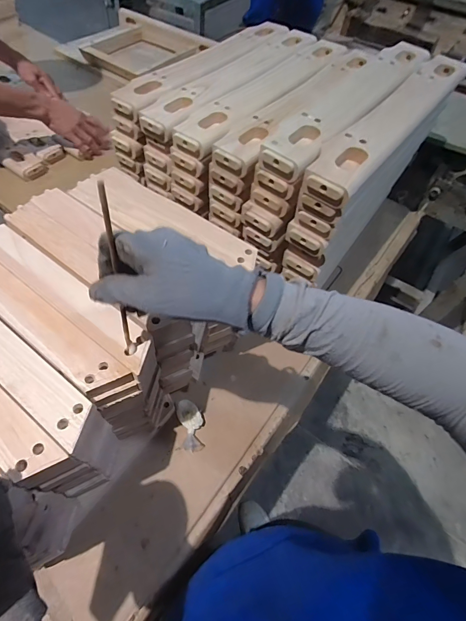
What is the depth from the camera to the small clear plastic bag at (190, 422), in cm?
53.9
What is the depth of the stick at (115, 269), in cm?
28.8
